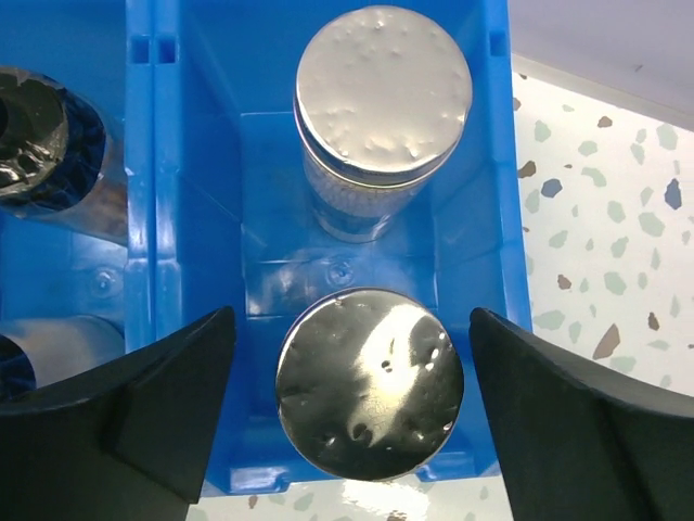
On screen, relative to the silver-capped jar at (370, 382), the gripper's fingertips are higher.
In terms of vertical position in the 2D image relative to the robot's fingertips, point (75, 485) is further down.
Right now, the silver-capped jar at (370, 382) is 1 inch from the gripper tips.
